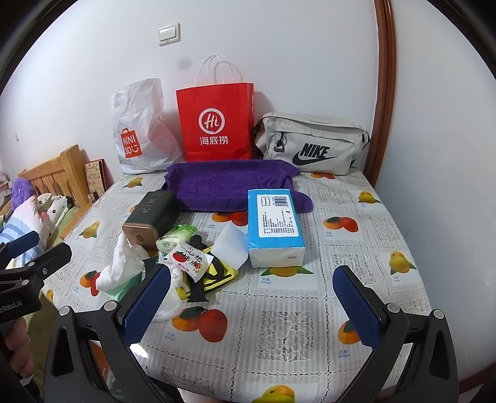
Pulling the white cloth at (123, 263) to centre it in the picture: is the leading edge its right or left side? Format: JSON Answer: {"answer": "right"}
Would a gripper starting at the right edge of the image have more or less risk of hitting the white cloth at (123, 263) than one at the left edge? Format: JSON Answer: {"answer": "less"}
